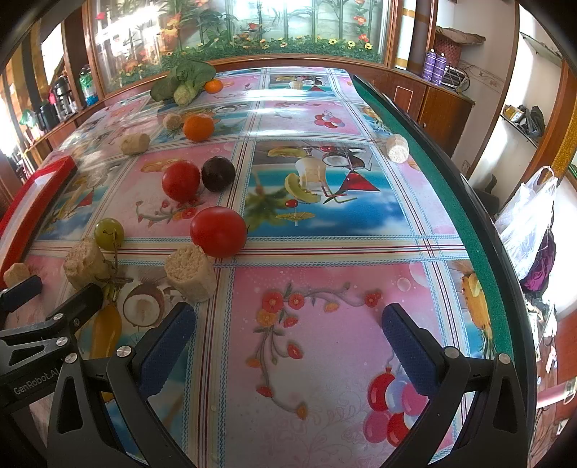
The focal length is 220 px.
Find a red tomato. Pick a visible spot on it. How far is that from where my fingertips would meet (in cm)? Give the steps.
Where the fingertips would meet: at (288, 301), depth ≈ 12.9 cm
Red tomato: at (217, 228), depth ≈ 11.2 cm
Ahead = object depth - fingertip depth = 11.2 - 12.9 = -1.7 cm
Right of the fingertips ≈ -3.7 cm
Down from the fingertips ≈ -4.3 cm
Total distance = √(ahead² + right² + down²) = √((-1.7)² + (-3.7)² + (-4.3)²) = 5.9 cm
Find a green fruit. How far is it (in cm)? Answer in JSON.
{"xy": [105, 228], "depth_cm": 12.2}
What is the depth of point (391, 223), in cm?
14.8
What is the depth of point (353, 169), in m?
0.185
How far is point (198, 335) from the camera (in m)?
0.102
